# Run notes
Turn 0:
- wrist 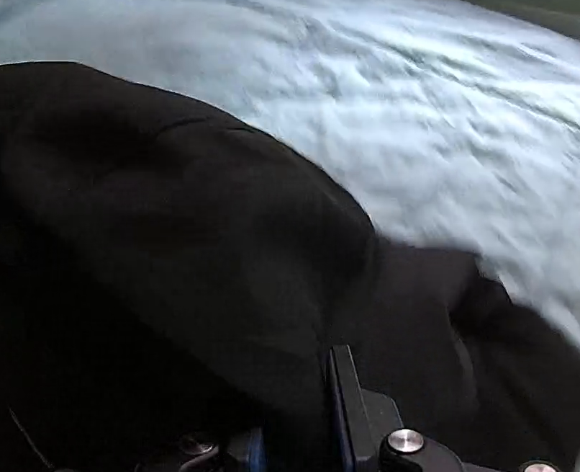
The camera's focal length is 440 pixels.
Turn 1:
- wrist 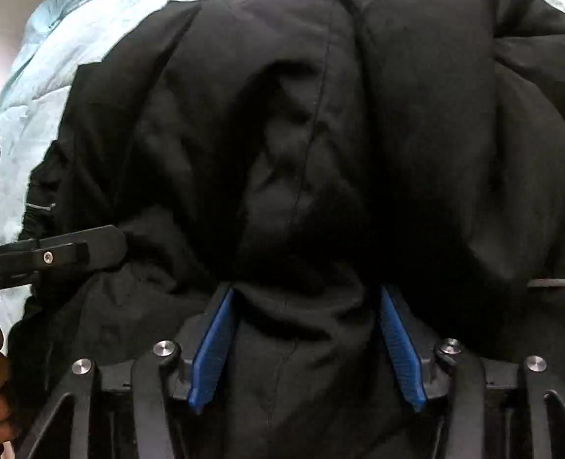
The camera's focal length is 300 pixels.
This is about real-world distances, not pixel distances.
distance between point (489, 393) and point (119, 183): 18.2 cm
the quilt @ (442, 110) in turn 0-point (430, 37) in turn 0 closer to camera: the quilt @ (442, 110) in turn 0
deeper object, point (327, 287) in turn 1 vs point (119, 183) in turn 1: point (119, 183) in turn 1
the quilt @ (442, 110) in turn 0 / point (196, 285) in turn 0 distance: 44.3 cm
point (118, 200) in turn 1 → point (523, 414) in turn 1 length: 18.9 cm
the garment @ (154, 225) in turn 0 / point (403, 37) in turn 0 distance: 55.2 cm
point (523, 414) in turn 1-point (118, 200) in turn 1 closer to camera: point (523, 414) in turn 1
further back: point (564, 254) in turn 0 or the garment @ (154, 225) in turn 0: point (564, 254) in turn 0
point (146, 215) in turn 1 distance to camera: 14.4 cm
